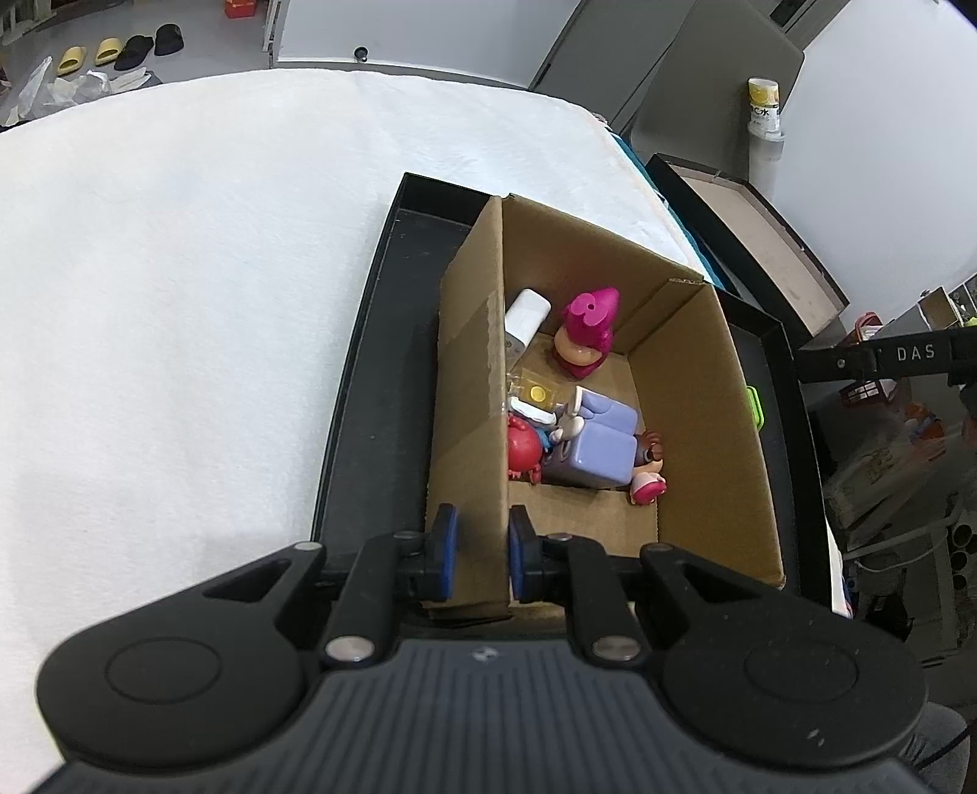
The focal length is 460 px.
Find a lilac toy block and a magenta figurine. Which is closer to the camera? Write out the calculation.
Lilac toy block: at (598, 456), depth: about 23.7 cm
Magenta figurine: at (581, 342), depth: about 27.3 cm
Depths: 23.7 < 27.3
Answer: lilac toy block
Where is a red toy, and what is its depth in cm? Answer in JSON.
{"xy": [524, 439], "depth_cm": 24.6}
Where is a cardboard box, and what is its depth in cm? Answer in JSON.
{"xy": [673, 365], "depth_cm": 29.1}
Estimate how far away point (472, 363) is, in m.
0.187
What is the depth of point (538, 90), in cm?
140.8
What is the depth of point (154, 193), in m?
0.257
